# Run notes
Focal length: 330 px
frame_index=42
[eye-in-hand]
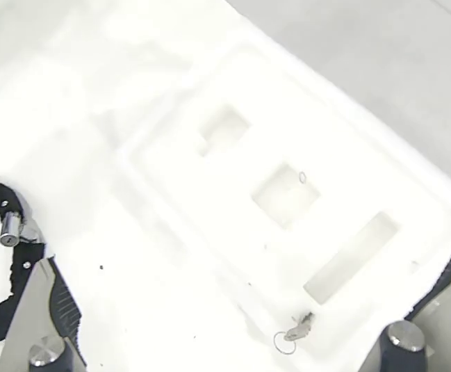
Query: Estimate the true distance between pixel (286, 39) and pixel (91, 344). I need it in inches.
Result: 39.5 inches
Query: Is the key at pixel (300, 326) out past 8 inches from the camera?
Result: yes
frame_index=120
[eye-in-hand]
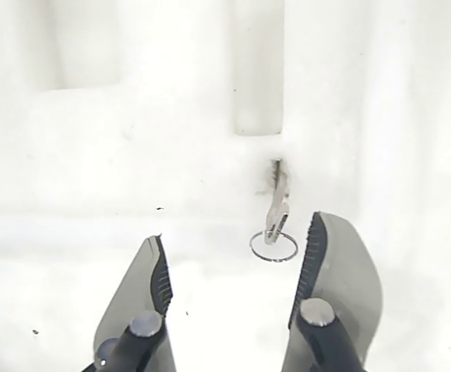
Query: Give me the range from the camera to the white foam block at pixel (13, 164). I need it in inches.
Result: 7.1 inches
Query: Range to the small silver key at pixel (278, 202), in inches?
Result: 5.7 inches
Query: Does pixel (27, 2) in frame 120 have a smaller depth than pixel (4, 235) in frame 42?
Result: yes
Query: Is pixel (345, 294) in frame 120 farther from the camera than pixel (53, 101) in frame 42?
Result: no
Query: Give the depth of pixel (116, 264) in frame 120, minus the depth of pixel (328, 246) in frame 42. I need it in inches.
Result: -2.5 inches
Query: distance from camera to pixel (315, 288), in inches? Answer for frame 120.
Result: 3.6 inches
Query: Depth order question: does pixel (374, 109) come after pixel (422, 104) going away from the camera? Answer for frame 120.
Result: no
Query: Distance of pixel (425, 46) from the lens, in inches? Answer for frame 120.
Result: 6.2 inches
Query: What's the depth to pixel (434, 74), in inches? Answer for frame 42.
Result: 36.6 inches
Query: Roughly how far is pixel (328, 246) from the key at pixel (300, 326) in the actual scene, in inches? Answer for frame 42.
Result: 2.9 inches
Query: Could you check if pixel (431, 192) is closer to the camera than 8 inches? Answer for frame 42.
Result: no
